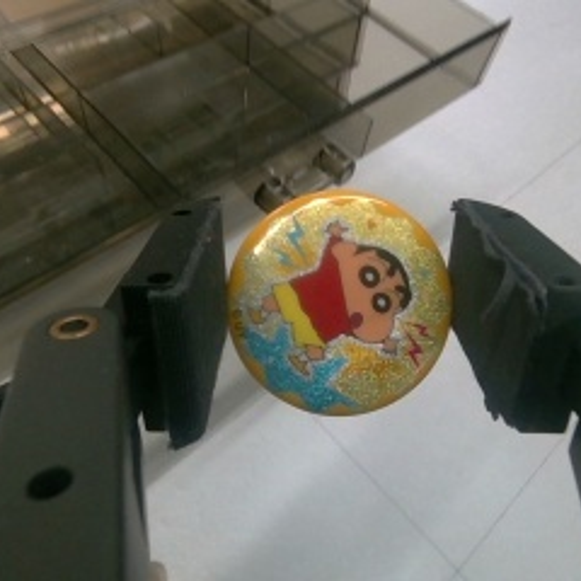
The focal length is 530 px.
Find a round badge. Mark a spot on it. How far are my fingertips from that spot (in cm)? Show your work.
Where the fingertips would meet: at (326, 267), depth ≈ 10.8 cm
Round badge: at (340, 291), depth ≈ 9.2 cm
Ahead = object depth − fingertip depth = 9.2 − 10.8 = -1.6 cm
Right of the fingertips ≈ 0.2 cm
Down from the fingertips ≈ 0.5 cm
Distance = √(ahead² + right² + down²) = √((-1.6)² + 0.2² + 0.5²) = 1.7 cm
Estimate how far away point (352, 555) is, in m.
0.179
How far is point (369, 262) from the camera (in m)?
0.093
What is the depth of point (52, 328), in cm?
7.5
